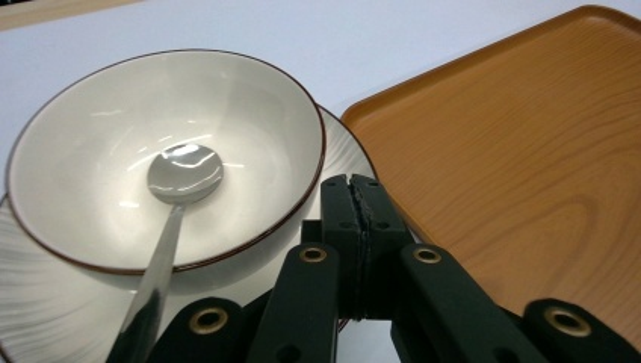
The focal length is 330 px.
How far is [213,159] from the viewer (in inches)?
6.08

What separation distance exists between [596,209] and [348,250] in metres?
0.217

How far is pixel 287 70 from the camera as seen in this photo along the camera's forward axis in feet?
0.924

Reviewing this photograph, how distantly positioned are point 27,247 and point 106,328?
0.053m

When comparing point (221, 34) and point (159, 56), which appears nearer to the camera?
point (159, 56)

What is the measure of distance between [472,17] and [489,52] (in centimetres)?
8.1

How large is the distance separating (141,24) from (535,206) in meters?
0.356

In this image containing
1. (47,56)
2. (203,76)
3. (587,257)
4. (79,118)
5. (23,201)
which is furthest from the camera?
(47,56)

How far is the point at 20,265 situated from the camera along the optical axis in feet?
0.472

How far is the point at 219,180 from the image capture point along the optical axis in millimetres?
155

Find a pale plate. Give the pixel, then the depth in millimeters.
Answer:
(47,303), 141 millimeters

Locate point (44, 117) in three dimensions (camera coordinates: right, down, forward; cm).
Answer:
(-10.9, -2.6, 12.9)

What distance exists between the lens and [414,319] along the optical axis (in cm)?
6.8

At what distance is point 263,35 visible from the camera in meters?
0.308

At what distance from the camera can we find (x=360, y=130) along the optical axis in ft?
0.790

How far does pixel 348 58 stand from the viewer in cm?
29.7

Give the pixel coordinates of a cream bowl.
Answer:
[162,144]

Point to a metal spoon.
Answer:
[182,177]

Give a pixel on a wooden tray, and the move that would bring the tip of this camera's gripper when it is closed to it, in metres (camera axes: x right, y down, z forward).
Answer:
(516,152), offset (0.133, -0.029, 0.125)

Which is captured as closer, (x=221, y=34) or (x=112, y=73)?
(x=112, y=73)

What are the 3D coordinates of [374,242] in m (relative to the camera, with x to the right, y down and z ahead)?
(0.013, 0.015, 0.079)
